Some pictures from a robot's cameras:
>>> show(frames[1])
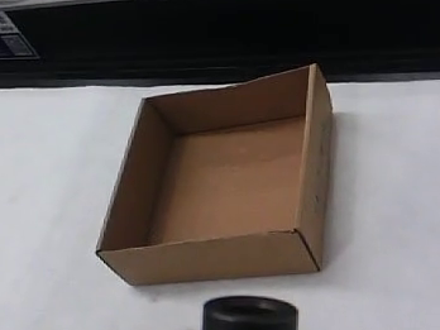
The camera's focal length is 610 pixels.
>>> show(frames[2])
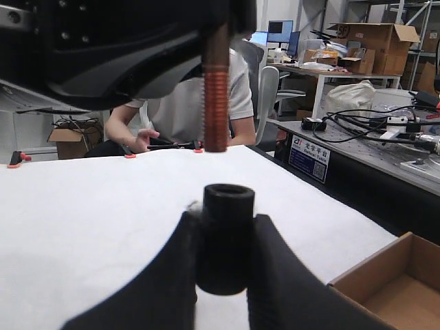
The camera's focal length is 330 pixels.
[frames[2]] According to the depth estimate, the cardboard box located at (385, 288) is 34.2 cm from the camera.
